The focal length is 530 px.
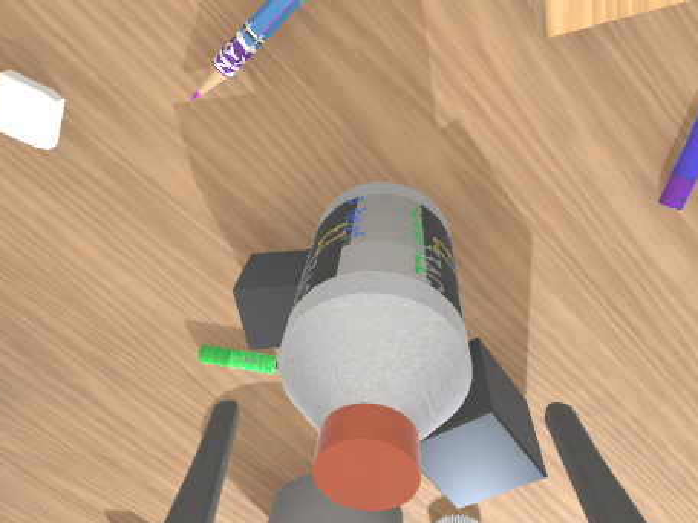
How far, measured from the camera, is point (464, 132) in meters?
0.233

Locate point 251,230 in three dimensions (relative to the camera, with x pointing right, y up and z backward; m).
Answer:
(-0.049, 0.016, -0.266)

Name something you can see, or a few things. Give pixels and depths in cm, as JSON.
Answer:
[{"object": "block", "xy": [484, 439], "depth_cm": 24.8}, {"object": "battery", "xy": [694, 153], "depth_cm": 21.9}, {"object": "cube", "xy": [268, 295], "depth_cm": 24.3}, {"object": "plug", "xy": [23, 107], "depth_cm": 23.6}, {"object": "bottle", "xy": [377, 343], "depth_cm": 15.8}]

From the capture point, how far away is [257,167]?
0.249m

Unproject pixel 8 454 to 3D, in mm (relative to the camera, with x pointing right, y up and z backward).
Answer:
(-246, -140, -375)

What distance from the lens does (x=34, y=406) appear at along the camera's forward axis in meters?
0.347

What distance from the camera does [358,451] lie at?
140mm

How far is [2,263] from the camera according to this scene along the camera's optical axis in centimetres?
29.1

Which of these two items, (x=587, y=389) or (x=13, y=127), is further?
(x=587, y=389)

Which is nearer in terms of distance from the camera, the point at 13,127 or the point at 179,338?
the point at 13,127

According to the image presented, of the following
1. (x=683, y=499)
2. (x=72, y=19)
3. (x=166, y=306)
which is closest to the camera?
(x=72, y=19)

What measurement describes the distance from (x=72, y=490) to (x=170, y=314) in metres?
0.199

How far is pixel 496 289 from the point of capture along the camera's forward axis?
271 millimetres

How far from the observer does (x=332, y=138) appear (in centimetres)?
23.9

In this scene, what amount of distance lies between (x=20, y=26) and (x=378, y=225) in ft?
0.584

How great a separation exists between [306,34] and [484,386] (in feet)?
0.586

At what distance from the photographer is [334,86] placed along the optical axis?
22.8cm

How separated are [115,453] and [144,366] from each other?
0.091 meters
